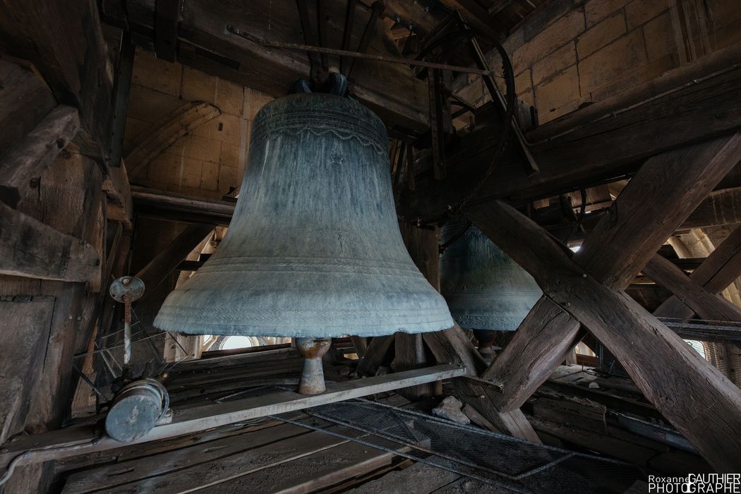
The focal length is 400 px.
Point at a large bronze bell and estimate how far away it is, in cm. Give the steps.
Pixel: (310, 236)
Edge pixels: (274, 335), (356, 102)
Apparent size = √((356 - 274)² + (335 - 102)²) = 247 px
Physical size ≈ 146.6 cm
Distance from the camera = focal length × physical size / apparent size = 400 × 146.6 / 247 = 237.4 cm
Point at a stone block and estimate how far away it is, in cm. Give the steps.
Pixel: (612, 61)
Edge pixels: (580, 83), (642, 41)
Apparent size = √((642 - 580)² + (83 - 41)²) = 75 px
Physical size ≈ 74.4 cm
Distance from the camera = focal length × physical size / apparent size = 400 × 74.4 / 75 = 396.8 cm
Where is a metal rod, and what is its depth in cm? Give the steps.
Pixel: (353, 53)
Edge pixels: (226, 29), (495, 73)
Apparent size = √((495 - 226)² + (73 - 29)²) = 273 px
Physical size ≈ 179.7 cm
Distance from the camera = focal length × physical size / apparent size = 400 × 179.7 / 273 = 263.3 cm
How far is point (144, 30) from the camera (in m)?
2.505
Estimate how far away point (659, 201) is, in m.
2.685
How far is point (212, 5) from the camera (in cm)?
258.4
